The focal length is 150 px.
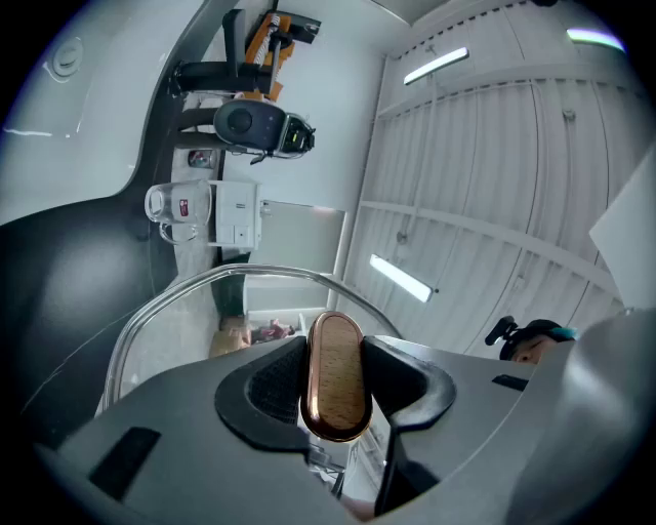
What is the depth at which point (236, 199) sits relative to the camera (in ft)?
6.426

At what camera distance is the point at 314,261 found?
3.548 meters

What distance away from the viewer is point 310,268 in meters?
3.571

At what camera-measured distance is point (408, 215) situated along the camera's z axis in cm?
222.7

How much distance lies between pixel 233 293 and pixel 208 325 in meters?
0.660

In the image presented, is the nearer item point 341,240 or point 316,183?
point 316,183

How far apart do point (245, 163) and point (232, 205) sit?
34.60 inches

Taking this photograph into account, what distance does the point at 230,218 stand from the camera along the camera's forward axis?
6.640ft

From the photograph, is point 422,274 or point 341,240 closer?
point 422,274

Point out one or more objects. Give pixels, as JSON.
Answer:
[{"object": "mug", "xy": [175, 206]}, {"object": "glass pot lid", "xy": [175, 329]}]

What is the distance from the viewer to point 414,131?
1945mm

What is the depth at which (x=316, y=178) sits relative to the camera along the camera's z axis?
2783 millimetres

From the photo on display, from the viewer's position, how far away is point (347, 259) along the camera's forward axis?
3542 mm

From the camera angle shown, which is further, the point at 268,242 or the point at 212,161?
the point at 268,242

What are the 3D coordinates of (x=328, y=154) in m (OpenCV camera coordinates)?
(-0.090, -2.060, 2.655)

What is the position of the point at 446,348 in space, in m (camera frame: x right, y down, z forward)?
(1.417, 1.096, 1.538)

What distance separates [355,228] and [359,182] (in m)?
1.016

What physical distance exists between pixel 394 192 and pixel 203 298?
3529 mm
